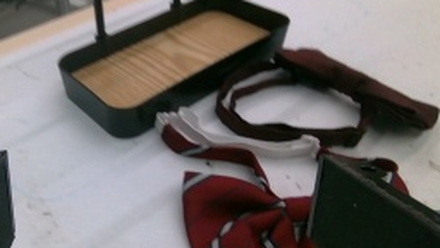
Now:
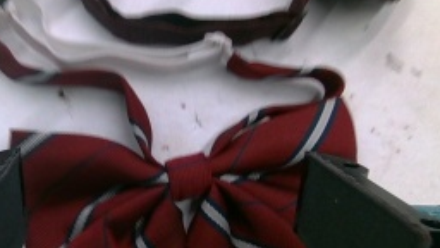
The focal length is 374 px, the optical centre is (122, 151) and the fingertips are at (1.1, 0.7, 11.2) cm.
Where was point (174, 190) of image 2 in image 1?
[289, 212]
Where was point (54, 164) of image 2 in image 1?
[211, 190]
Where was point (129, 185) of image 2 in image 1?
[259, 209]
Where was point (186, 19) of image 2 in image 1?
[289, 127]
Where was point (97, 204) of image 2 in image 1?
[237, 219]
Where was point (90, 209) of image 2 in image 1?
[233, 220]
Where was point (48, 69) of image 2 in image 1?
[204, 145]
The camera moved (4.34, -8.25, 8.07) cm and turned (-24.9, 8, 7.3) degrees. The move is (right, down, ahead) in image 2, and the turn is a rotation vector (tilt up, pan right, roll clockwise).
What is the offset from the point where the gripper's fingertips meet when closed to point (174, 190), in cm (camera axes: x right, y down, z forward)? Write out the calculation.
Same point in image 1: (289, 212)
Lens distortion: small
With the camera's turn undone = (289, 212) rotated by (24.9, -8, -7.3) degrees = (230, 29)
Disparity in y = 29 − 190 = -161 px
Pixels from centre = 29 − 151 = -122 px
Depth = (focal length × move down − pixels from centre × move ahead) / disparity = (374 × (-8.25) − (-122) × 8.07) / (-161) = (-3085.5 − (-984.54)) / (-161) = -2100.96 / (-161) = 13.0 cm
Right of the camera = (x − centre x) × depth / focal length = (174 − 122) × 13.0 / 374 = 1.8 cm
Down from the camera = (y − centre y) × depth / focal length = (190 − 151) × 13.0 / 374 = 1.4 cm
From the fingertips = (right, down, depth) − fingertips = (1.8, 1.4, 13.0) − (1.1, 0.7, 11.2) = (0.7, 0.7, 1.8) cm
If I closed now, would that point be between the fingertips? maybe
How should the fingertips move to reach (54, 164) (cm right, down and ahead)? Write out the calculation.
Same point in image 1: (211, 190)
Lens distortion: small
With the camera's turn undone = (211, 190) rotated by (24.9, -8, -7.3) degrees = (154, 15)
Disparity in y = 15 − 164 = -149 px
Pixels from centre = 15 − 151 = -136 px
Depth = (focal length × move down − pixels from centre × move ahead) / disparity = (374 × (-8.25) − (-136) × 8.07) / (-149) = (-3085.5 − (-1097.52)) / (-149) = -1987.98 / (-149) = 13.3 cm
Right of the camera = (x − centre x) × depth / focal length = (54 − 122) × 13.3 / 374 = -2.4 cm
Down from the camera = (y − centre y) × depth / focal length = (164 − 151) × 13.3 / 374 = 0.5 cm
From the fingertips = (right, down, depth) − fingertips = (-2.4, 0.5, 13.3) − (1.1, 0.7, 11.2) = (-3.5, -0.2, 2.1) cm
If I closed now, would that point be between the fingertips? no
